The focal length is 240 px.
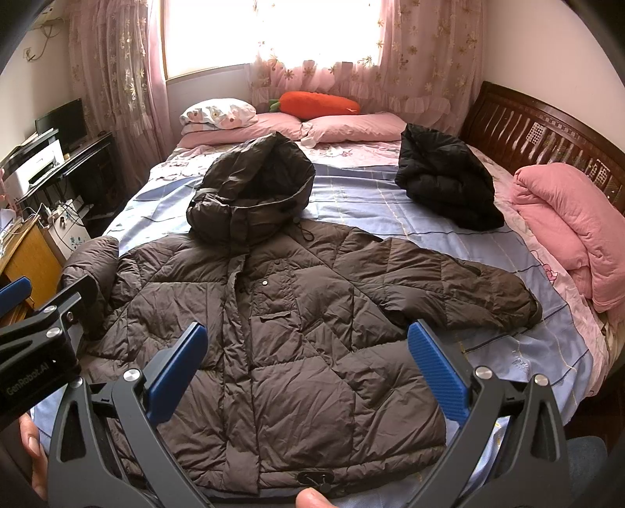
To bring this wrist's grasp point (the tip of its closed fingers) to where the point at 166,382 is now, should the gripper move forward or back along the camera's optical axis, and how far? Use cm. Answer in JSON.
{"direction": "back", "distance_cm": 6.0}

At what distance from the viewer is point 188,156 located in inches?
40.51

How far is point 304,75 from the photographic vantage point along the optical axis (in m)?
1.210

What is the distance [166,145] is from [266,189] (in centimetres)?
137.5

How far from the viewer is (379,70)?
1.180 m

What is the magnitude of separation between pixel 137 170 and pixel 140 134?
12.08 inches

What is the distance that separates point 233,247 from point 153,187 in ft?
2.061

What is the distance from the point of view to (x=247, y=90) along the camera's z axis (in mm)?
1267

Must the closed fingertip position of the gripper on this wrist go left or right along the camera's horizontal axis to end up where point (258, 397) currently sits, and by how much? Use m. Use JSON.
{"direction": "left", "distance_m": 0.071}

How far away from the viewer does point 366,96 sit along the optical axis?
4.326 ft

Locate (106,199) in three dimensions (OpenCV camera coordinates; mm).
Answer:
(-1625, -473, 1390)

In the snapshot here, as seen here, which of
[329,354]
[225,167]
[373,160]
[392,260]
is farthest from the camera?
[373,160]

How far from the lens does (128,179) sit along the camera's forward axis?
1421 mm

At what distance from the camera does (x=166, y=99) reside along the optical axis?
3.872 feet

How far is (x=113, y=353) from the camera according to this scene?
30.1 centimetres

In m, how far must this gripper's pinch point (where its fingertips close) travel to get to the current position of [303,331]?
0.258

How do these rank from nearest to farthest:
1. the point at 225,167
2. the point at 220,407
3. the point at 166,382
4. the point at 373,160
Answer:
the point at 166,382, the point at 220,407, the point at 225,167, the point at 373,160

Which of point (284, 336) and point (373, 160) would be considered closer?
point (284, 336)

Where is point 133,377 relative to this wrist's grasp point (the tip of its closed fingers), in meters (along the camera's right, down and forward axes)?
(-0.064, 0.006, -0.068)

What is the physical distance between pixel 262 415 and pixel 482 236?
28.64 inches

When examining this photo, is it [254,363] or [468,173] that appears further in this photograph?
[468,173]

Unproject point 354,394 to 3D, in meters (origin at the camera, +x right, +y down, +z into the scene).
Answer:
(0.062, 0.188, 0.292)

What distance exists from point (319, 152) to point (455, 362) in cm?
108.3

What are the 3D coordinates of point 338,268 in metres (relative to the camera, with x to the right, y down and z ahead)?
(0.056, 0.020, 0.460)

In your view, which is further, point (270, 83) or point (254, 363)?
point (270, 83)

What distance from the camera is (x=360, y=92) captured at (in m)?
1.302

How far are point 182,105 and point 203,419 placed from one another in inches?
70.44
